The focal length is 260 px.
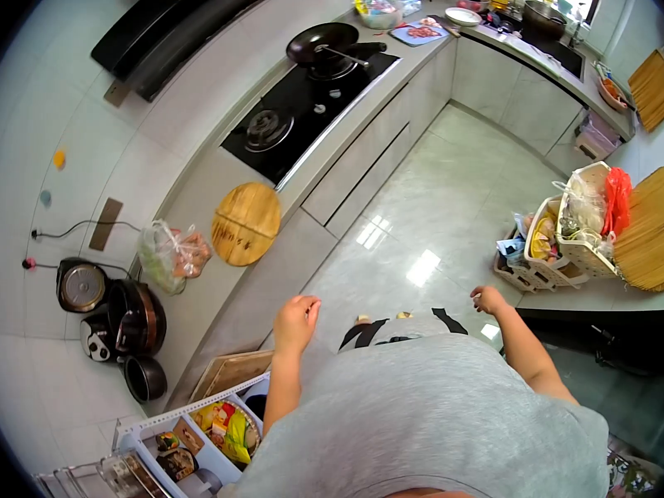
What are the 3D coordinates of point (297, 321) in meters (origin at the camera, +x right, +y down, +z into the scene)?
(-0.063, 0.132, 0.454)

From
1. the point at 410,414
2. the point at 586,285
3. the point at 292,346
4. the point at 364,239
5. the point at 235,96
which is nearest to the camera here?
the point at 410,414

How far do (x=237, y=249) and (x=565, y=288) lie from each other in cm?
140.0

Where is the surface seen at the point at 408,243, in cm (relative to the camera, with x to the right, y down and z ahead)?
(46.3, -3.3, 149.5)

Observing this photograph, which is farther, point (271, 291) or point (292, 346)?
point (271, 291)

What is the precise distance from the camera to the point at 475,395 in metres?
0.19

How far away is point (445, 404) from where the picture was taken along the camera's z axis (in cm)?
19.2

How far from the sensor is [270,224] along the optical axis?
824 millimetres

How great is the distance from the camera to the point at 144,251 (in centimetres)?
95.6

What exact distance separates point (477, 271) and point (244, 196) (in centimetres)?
131.6

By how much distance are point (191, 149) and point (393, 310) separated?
53.12 inches

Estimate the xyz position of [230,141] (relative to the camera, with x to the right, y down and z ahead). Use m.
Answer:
(-0.462, -0.477, 1.008)

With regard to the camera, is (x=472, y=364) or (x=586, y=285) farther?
(x=586, y=285)

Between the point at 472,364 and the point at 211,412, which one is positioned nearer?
the point at 472,364

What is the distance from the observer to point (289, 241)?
1.01m

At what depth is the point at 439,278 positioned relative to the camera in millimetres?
1403

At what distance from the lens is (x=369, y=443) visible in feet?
0.58

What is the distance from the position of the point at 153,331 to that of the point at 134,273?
384mm

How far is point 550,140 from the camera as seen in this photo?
101.8 cm

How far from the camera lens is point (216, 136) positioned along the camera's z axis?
1.00m

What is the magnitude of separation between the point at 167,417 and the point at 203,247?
701 millimetres

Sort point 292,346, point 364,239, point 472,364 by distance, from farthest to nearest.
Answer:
point 364,239, point 292,346, point 472,364

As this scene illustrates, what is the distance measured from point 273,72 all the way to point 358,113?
530 mm
